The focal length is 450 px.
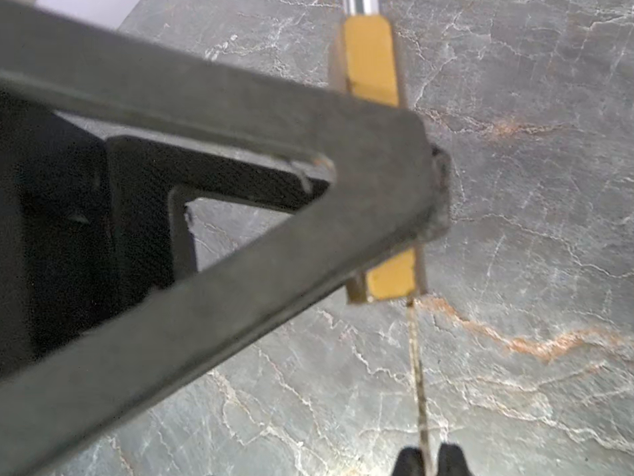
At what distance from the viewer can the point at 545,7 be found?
0.240 metres

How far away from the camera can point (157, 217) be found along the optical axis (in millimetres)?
134

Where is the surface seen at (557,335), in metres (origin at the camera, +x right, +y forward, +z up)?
(0.110, 0.189, -0.042)

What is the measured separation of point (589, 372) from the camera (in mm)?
177

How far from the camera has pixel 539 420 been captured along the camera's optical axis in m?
0.184

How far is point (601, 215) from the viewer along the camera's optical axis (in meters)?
0.191

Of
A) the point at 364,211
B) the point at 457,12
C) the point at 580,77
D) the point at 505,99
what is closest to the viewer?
the point at 364,211

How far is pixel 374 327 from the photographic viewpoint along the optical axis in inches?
9.62

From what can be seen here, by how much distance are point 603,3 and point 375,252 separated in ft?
0.828

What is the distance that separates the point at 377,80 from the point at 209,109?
0.085 feet

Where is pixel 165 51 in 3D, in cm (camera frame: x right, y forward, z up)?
(-2.0, 6.7, 2.4)

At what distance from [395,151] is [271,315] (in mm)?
27

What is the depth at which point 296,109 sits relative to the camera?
6.6cm

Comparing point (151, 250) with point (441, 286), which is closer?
point (151, 250)

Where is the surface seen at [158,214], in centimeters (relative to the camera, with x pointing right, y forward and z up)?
(-4.0, 13.4, 0.6)

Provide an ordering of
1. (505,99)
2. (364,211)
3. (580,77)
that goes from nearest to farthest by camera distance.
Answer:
(364,211) < (580,77) < (505,99)

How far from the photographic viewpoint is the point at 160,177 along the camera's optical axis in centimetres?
13.5

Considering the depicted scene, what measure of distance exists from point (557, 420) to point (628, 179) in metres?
0.112

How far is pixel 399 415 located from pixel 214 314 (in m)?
0.183

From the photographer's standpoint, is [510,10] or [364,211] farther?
[510,10]

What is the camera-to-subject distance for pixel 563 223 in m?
0.201

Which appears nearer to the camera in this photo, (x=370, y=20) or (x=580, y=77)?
(x=370, y=20)

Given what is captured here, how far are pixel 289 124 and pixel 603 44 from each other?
0.765ft
